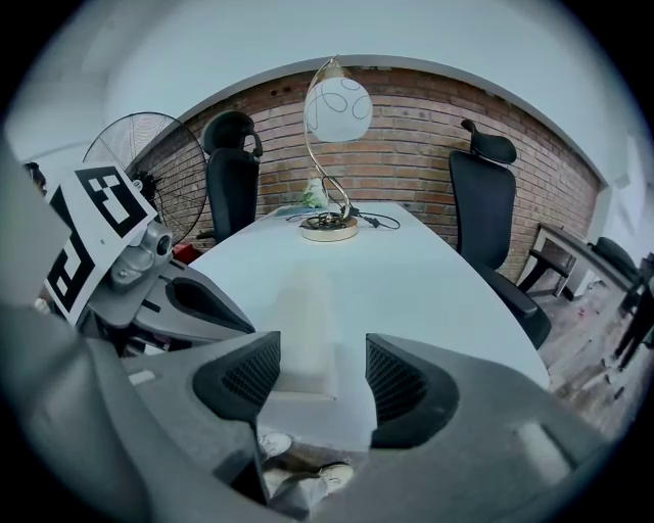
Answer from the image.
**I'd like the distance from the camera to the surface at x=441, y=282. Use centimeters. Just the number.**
19.7

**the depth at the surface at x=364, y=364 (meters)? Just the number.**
0.119

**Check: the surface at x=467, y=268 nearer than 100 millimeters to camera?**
no

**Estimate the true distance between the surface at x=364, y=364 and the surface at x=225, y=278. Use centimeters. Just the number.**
25.3

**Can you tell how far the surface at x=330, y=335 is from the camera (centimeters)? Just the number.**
14.9

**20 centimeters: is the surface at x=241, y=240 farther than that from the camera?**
yes

